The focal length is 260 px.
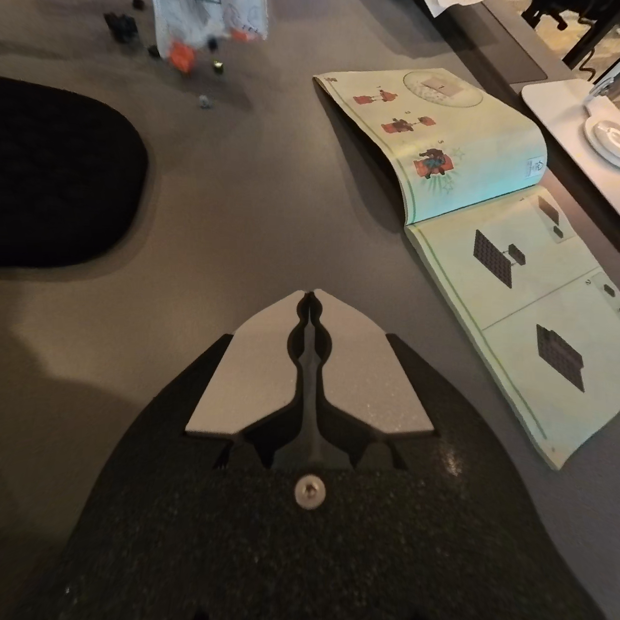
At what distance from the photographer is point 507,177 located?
0.242 m

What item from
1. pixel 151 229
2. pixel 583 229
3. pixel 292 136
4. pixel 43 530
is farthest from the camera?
pixel 583 229

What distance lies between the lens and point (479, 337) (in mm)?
195

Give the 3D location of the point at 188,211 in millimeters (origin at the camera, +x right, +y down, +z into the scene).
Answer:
(-86, -70, 185)

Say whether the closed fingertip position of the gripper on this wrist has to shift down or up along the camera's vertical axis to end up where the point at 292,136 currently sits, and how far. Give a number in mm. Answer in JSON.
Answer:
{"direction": "up", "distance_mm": 143}

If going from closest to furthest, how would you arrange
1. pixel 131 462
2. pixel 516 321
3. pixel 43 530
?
pixel 131 462, pixel 43 530, pixel 516 321

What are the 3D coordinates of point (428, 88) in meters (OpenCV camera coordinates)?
(0.124, -0.232, 0.273)

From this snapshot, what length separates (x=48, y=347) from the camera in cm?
14.1

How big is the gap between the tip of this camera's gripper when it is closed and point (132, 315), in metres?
0.107

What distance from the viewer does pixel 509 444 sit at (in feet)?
0.575

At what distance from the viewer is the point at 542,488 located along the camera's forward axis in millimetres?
169

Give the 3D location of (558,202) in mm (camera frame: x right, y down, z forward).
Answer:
(261, -113, 273)

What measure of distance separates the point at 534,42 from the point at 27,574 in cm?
73.9

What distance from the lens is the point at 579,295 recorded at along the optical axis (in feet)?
0.757

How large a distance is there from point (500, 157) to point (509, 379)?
19.6 cm

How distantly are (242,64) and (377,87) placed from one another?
13.3cm

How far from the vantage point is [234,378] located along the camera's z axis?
0.078 metres

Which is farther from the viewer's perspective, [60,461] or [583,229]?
[583,229]

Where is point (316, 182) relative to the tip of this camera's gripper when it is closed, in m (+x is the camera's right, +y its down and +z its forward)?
(0.005, -0.098, 0.073)

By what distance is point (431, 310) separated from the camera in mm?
198

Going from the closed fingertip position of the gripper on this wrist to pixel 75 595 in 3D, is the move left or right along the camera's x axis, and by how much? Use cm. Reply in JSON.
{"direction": "left", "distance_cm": 3.5}

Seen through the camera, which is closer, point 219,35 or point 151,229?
point 151,229

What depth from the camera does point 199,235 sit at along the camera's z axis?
181 mm

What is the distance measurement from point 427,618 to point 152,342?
16.1 cm

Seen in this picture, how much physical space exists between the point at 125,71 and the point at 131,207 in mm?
140

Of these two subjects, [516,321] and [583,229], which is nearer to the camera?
[516,321]

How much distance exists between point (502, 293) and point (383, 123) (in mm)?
178
